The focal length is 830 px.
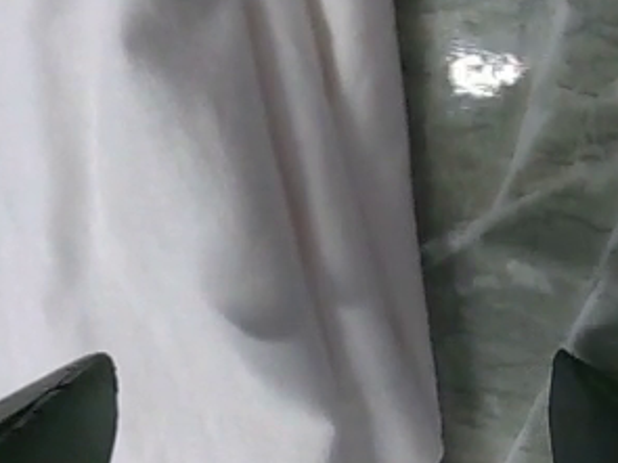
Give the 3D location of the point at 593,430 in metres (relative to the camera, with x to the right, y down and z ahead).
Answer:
(0.041, 0.029, 0.115)

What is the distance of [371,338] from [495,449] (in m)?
0.04

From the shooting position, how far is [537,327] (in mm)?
149

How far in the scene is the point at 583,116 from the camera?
0.12m

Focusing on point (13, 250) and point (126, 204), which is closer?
point (126, 204)

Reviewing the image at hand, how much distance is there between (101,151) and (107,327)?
5.4 cm

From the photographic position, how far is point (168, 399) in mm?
191

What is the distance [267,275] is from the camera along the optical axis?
0.475 feet

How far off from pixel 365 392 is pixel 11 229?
3.92 inches

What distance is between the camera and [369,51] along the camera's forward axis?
0.437ft

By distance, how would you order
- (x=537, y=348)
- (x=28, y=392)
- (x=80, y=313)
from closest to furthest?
(x=28, y=392) < (x=537, y=348) < (x=80, y=313)

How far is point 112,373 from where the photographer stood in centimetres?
14.6

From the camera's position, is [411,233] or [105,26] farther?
[411,233]

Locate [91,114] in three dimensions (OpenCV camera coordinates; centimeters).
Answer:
(-4.1, -2.2, 16.0)

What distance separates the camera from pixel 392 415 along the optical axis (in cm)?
16.1

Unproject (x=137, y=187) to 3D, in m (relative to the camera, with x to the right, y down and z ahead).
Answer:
(-0.031, -0.008, 0.151)

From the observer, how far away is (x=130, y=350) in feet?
0.64

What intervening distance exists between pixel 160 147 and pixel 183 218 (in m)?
0.01

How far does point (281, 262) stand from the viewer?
0.473ft

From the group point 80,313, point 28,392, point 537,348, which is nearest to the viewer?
point 28,392

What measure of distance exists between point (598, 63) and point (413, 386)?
7.3cm

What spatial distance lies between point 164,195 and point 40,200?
5.4cm
